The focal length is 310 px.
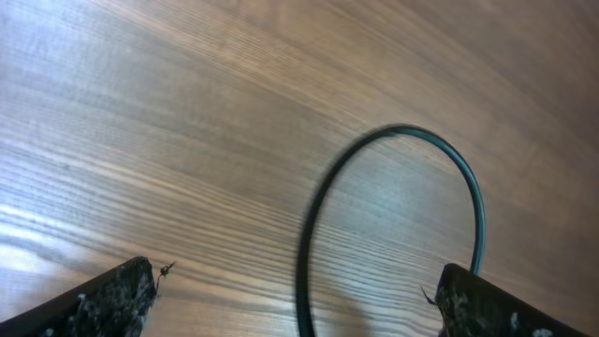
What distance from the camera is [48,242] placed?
1.002ft

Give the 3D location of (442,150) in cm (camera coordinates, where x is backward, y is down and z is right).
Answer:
(-41.8, -2.6, 19.6)

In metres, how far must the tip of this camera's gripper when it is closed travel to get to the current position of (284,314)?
0.353

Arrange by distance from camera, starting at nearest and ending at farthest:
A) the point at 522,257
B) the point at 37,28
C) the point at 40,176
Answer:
1. the point at 37,28
2. the point at 40,176
3. the point at 522,257

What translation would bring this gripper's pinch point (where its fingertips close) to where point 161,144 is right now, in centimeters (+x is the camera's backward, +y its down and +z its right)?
(-21.9, -5.9, -14.3)

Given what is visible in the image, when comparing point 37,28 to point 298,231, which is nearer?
point 37,28

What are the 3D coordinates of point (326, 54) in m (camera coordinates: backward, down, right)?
(-0.341, -0.129, 0.029)

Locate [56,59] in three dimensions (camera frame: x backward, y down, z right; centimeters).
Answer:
(-27.2, -10.0, -22.1)

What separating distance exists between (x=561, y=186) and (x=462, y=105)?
0.876ft

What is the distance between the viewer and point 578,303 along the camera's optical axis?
1.987 ft

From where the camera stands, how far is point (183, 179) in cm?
32.9

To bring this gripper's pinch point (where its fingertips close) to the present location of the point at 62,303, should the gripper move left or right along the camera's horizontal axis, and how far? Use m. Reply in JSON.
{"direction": "left", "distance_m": 0.049}

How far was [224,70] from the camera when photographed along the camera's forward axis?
31.4 centimetres

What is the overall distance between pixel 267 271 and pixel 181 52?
0.271 meters

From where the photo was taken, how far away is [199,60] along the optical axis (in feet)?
1.001

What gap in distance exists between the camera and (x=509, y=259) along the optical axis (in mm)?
514

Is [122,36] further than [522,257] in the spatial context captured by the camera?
No

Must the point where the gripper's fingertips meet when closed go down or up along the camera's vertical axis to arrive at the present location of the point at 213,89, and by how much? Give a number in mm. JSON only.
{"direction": "up", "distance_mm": 117}

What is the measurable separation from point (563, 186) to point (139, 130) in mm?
646

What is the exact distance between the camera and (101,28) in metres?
0.276

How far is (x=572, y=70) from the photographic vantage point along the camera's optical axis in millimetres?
451

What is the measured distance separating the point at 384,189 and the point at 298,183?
12.1cm

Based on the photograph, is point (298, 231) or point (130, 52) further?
point (298, 231)

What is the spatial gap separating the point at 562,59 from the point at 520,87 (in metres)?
0.081

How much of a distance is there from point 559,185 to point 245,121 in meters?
0.530

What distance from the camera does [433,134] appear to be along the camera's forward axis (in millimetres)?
407

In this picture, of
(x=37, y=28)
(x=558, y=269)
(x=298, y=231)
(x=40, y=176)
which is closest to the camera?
(x=37, y=28)
